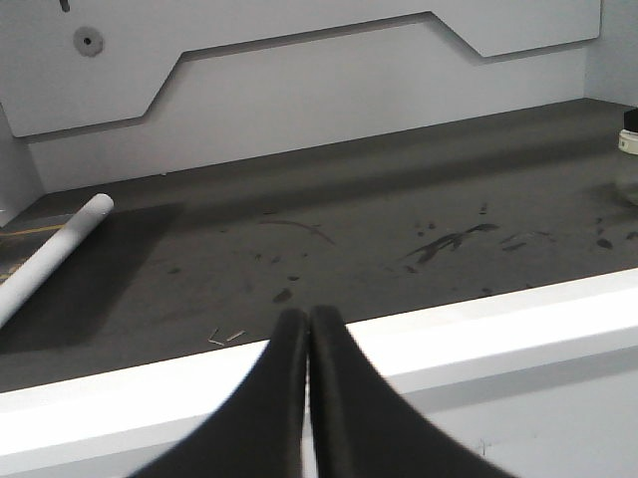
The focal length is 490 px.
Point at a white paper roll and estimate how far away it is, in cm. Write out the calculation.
Pixel: (55, 254)
Opposite edges: (39, 248), (58, 265)
Size in pixels = √((58 − 39)² + (265 − 248)²) = 25 px
Actual size ≈ 3.2 cm
Depth = focal length × actual size ÷ size in pixels = 490 × 3.2 ÷ 25 = 62.7 cm
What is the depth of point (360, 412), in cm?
7.3
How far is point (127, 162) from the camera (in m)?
1.06
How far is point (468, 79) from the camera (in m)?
1.08
